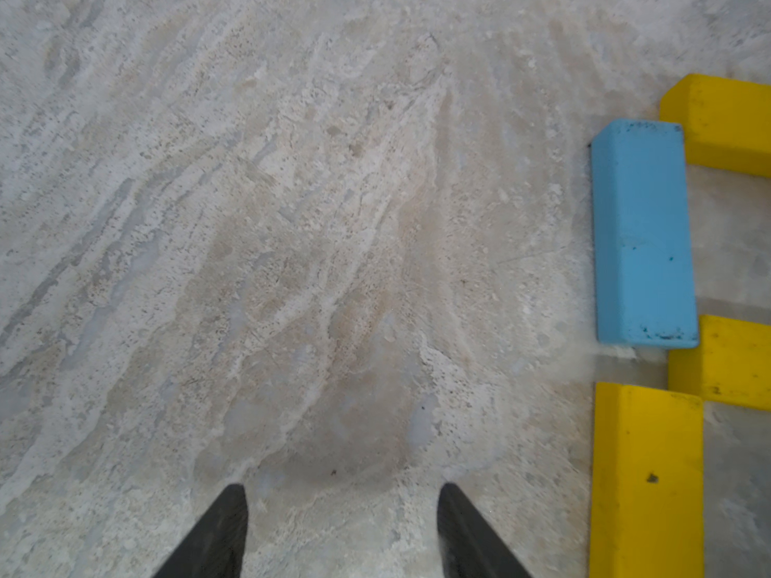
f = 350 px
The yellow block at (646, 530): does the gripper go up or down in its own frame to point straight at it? Go down.
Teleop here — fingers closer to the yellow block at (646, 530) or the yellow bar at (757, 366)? The yellow block, it's closer.
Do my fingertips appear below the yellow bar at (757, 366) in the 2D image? Yes.
